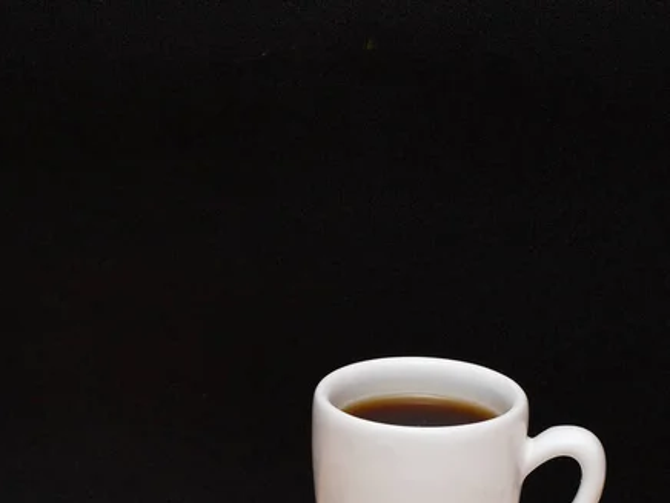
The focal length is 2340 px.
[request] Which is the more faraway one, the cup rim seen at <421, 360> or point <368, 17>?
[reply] point <368, 17>
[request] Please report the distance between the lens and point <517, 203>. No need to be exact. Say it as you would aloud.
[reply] nine hundred thirty-four millimetres
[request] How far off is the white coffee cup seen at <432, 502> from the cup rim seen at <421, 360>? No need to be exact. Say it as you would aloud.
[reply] sixty-seven millimetres
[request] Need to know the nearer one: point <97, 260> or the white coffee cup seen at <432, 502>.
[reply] the white coffee cup seen at <432, 502>
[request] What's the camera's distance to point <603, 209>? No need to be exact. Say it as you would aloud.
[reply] nine hundred thirty-six millimetres
